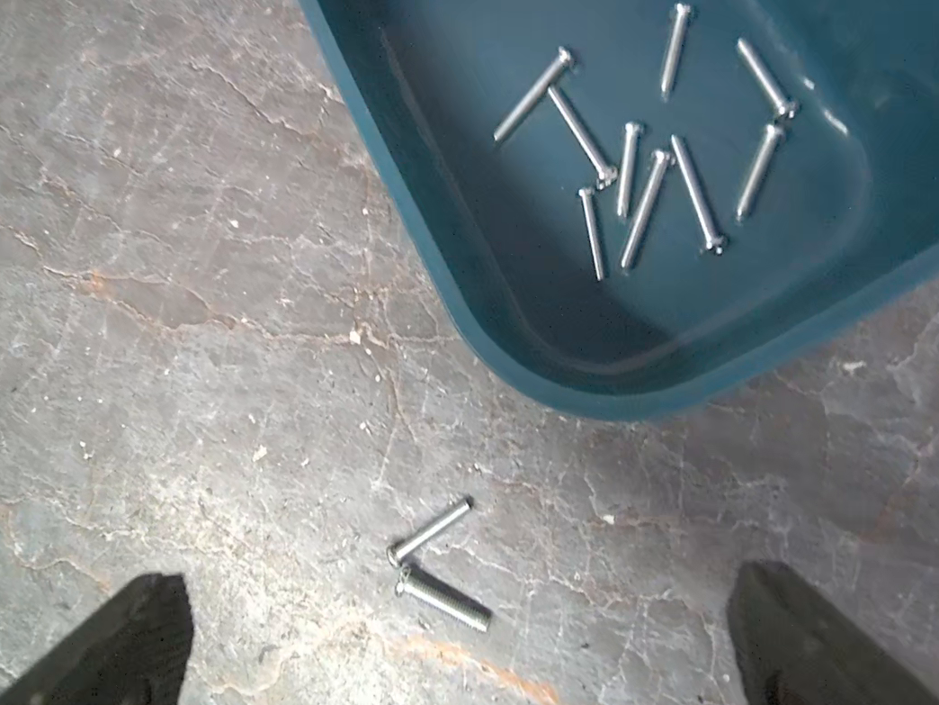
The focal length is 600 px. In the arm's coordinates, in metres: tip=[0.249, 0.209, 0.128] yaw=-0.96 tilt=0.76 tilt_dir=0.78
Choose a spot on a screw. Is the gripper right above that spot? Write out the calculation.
Screw: at (565, 57)
Where the gripper would land: (518, 533)
Offset right in the picture ≈ 0.021 m
Offset up in the picture ≈ 0.168 m
Picture right, in the arm's axes = (cos(yaw), sin(yaw)) = (cos(-0.96), sin(-0.96)) = (0.574, -0.819)
Picture up, in the arm's axes = (-sin(yaw), cos(yaw)) = (0.819, 0.574)
Move = offset right × picture right + offset up × picture up = 0.021 × (0.574, -0.819) + 0.168 × (0.819, 0.574) = (0.150, 0.079) m
New position = tip + move = (0.249, 0.209) + (0.150, 0.079) = (0.399, 0.288) m
Length of the move = √(0.150² + 0.079²) = 0.170 m
Lined up (within 0.02 m)? 0.170 ≥ 0.02, so no
